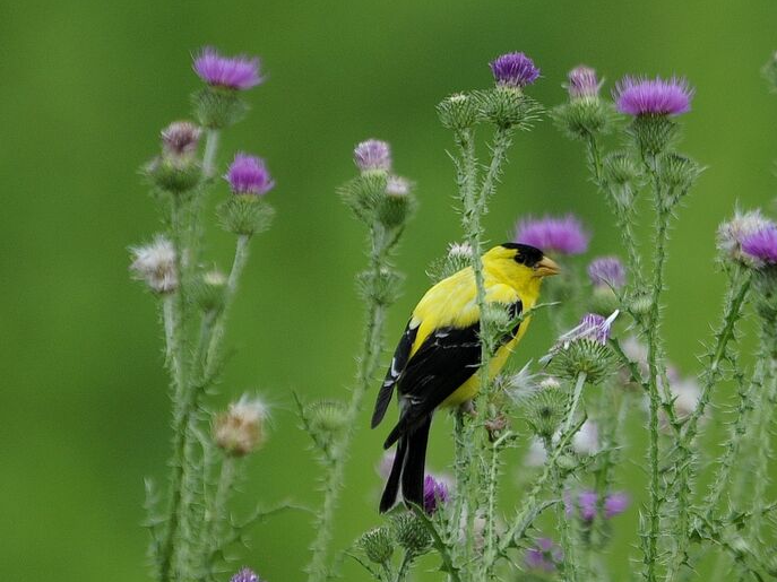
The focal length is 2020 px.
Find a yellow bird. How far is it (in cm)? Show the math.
Pixel: (451, 354)
Edge pixels: (380, 509), (517, 244)
Apparent span = √((517 - 380)² + (509 - 244)²) = 298 px
Real span ≈ 12.1 cm
Depth = focal length · real span / apparent span = 2020 · 12.1 / 298 = 82.0 cm
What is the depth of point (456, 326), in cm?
82.2
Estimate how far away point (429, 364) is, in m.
0.807
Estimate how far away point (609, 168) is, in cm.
70.2
